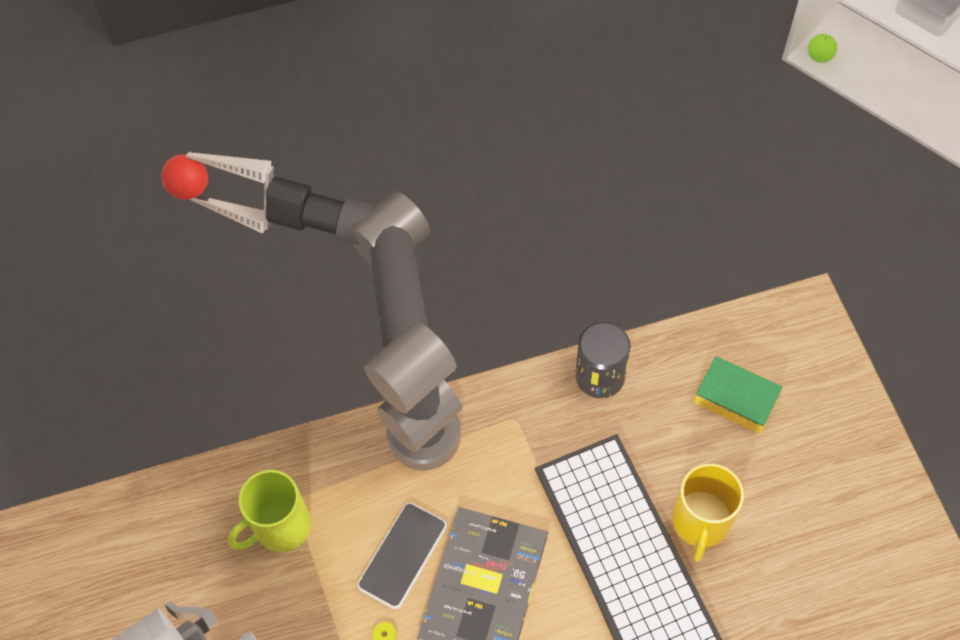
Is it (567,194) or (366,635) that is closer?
(366,635)

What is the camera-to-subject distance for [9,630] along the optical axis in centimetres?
170.7

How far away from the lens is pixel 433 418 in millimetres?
1694

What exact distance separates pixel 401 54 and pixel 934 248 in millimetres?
1318

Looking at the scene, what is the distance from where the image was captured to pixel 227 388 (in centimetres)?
264.7

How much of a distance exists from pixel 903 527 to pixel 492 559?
57.2 centimetres

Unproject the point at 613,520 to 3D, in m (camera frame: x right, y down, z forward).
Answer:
(0.185, 0.278, 1.735)

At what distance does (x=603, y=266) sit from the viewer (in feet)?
9.039

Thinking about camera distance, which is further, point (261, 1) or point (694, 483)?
point (261, 1)

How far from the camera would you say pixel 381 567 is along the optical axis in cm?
172.3

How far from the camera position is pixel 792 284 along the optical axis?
1.916 metres

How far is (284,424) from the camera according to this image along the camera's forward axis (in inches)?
102.58

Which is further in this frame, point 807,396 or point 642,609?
point 807,396

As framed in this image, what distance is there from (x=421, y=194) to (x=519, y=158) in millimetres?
244

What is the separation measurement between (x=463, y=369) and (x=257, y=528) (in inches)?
40.91

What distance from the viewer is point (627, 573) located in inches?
66.93

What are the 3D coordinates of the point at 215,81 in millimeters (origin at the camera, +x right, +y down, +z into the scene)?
(-638, -575, 3020)
